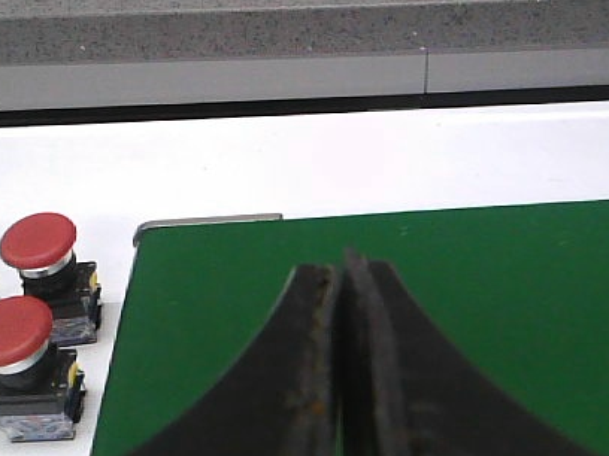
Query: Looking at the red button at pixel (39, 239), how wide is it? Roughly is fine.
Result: Roughly 4 centimetres
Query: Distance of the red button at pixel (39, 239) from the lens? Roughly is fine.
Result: Roughly 38 centimetres
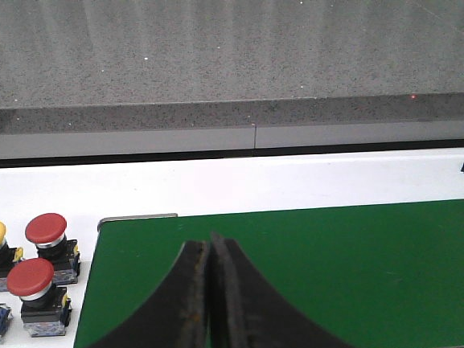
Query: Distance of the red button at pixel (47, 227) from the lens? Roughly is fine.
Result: Roughly 38 centimetres
